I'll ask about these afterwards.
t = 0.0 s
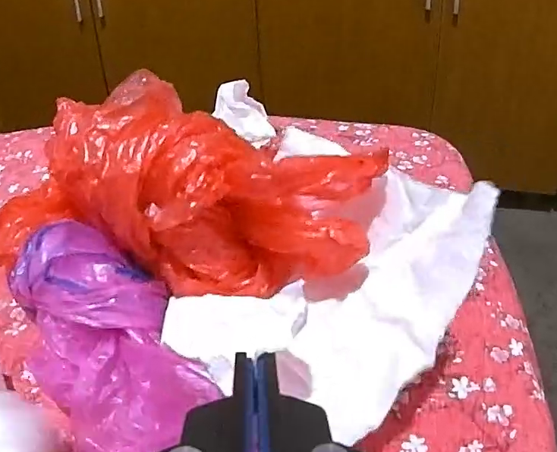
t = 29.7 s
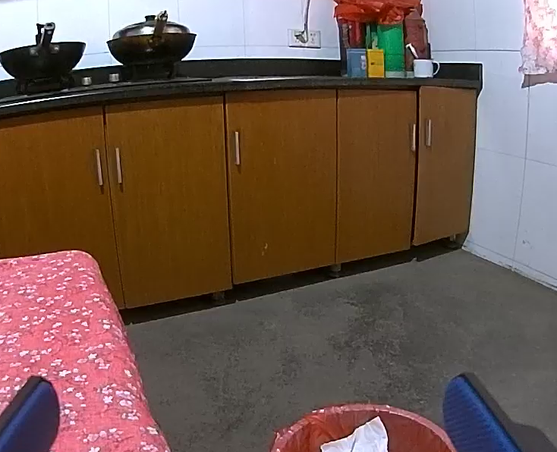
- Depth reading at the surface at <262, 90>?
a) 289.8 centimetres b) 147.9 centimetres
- b) 147.9 centimetres
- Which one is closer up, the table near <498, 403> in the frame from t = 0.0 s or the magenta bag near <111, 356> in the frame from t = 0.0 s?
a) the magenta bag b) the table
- a) the magenta bag
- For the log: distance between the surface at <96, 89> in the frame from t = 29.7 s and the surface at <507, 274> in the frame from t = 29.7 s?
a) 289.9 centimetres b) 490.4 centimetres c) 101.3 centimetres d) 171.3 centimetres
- d) 171.3 centimetres
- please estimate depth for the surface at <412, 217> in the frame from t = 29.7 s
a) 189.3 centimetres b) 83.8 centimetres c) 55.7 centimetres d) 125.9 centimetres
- a) 189.3 centimetres
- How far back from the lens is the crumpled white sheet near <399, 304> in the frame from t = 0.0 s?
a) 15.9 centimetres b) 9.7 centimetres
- a) 15.9 centimetres
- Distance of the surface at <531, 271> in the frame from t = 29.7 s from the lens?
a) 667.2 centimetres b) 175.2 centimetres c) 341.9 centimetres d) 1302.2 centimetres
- b) 175.2 centimetres
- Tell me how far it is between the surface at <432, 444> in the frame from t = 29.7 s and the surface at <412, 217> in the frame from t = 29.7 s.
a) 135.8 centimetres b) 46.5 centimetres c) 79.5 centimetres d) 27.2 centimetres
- a) 135.8 centimetres
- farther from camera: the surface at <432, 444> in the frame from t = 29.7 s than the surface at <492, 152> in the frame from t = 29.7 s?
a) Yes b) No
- b) No
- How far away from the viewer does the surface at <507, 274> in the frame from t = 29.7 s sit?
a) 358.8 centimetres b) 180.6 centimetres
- b) 180.6 centimetres
